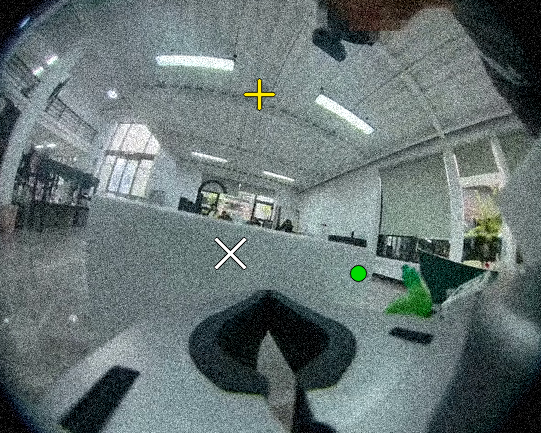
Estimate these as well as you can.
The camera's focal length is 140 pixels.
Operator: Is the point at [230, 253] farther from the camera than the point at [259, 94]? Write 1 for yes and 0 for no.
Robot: 0
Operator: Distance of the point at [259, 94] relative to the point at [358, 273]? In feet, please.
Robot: 10.1 feet
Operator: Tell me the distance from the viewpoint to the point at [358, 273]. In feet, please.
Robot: 1.1 feet
